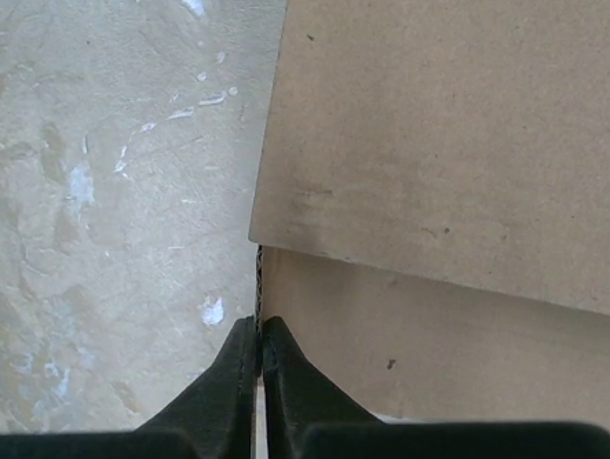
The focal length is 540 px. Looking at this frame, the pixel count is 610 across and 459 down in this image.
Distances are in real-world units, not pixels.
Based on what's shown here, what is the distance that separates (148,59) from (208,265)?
6.5 cm

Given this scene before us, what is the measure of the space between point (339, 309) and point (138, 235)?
0.07 meters

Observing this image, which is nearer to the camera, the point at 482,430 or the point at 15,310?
the point at 482,430

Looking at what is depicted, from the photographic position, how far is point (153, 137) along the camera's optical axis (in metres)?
0.17

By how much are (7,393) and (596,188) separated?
20.3cm

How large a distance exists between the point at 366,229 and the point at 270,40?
76mm

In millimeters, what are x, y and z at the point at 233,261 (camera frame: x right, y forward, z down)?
(-23, 174, 10)

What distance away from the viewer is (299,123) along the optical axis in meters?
0.10

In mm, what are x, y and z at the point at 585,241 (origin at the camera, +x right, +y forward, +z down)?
(54, 107, 3)

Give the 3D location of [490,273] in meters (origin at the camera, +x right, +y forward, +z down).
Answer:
(0.037, 0.110, 0.009)

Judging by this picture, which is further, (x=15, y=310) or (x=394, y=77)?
(x=15, y=310)

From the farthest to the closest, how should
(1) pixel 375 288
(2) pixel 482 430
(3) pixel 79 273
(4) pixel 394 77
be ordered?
1. (3) pixel 79 273
2. (1) pixel 375 288
3. (4) pixel 394 77
4. (2) pixel 482 430

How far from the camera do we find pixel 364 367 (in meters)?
0.16

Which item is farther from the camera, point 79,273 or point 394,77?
point 79,273

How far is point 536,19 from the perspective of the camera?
9.8 cm

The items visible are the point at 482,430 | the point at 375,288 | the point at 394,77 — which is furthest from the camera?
the point at 375,288

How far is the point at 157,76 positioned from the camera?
0.530ft

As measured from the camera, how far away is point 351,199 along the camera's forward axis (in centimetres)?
10.5

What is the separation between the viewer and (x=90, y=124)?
166 millimetres

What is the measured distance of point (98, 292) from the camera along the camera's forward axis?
0.18m

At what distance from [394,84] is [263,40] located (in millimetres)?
69

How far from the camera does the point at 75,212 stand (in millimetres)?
174

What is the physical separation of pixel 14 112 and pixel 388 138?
0.13 meters
